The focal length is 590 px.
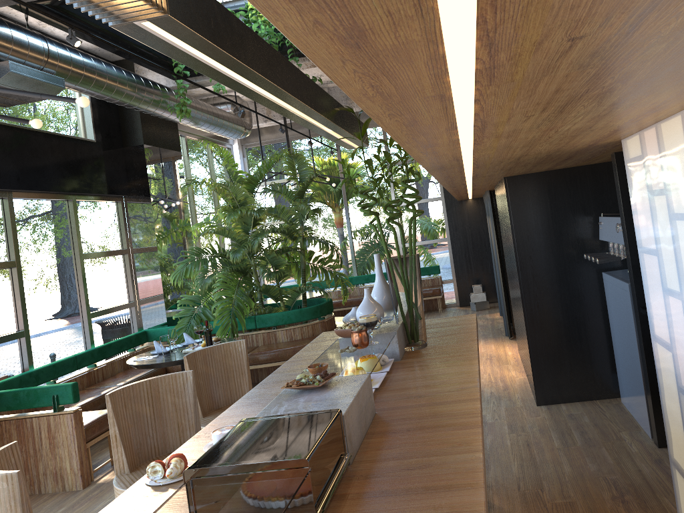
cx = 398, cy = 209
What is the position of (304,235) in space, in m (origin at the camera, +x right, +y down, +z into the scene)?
(-1.33, 0.38, 8.46)

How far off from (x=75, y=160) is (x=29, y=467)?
3.47 meters

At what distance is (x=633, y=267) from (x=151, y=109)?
5702 millimetres

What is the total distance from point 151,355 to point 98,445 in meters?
0.95

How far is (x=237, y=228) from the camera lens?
821 cm

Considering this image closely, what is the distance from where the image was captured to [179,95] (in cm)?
732

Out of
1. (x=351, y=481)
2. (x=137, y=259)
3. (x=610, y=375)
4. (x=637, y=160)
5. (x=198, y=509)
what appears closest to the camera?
(x=198, y=509)

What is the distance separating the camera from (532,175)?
520 centimetres

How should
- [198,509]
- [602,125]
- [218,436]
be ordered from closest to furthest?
[198,509] → [218,436] → [602,125]

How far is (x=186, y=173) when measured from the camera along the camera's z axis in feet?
32.5

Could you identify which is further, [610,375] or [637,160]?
[610,375]

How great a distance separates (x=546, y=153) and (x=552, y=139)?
71 cm

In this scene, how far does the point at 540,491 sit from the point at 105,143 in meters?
6.55

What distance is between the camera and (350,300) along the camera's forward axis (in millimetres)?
11167

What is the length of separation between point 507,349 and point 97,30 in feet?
19.0

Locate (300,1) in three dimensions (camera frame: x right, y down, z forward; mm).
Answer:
(-116, -244, 697)

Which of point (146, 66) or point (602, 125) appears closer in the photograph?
point (602, 125)

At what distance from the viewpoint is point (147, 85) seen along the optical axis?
6.83 meters

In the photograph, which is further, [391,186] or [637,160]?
[391,186]

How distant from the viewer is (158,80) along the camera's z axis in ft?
25.8

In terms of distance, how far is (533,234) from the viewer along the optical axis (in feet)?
17.1

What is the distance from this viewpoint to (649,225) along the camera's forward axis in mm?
2898

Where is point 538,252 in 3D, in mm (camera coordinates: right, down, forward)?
(1227, 383, 5191)
